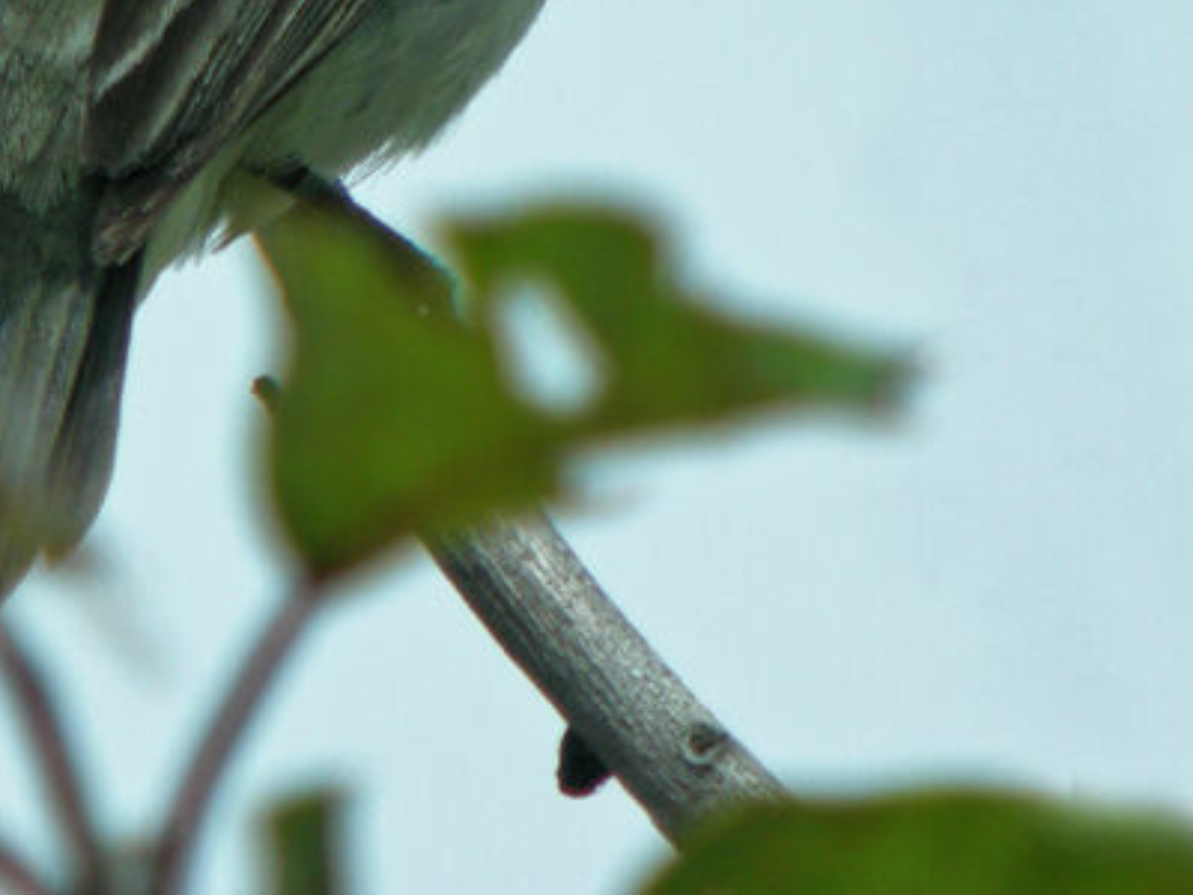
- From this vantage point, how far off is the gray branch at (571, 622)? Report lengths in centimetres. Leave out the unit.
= 28.8
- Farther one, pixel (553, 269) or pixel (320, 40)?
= pixel (320, 40)
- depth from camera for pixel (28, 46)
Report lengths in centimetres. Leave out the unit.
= 40.2
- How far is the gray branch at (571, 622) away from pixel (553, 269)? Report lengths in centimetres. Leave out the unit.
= 11.1
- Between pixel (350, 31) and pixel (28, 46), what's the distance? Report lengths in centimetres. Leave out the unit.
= 3.0
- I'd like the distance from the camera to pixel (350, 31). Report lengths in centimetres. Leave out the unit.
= 40.6
